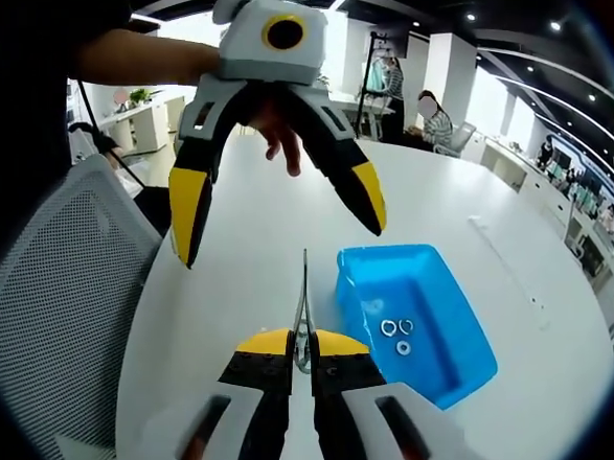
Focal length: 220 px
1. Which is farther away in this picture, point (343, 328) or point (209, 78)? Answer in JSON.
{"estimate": "point (343, 328)"}
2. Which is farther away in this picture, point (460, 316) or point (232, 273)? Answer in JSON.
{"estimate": "point (232, 273)"}
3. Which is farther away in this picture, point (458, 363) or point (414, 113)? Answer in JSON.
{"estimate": "point (414, 113)"}
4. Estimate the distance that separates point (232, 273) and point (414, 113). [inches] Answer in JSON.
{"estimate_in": 182.6}
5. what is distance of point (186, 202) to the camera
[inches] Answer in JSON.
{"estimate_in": 3.9}
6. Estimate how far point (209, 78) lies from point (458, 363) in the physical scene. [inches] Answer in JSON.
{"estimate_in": 12.8}
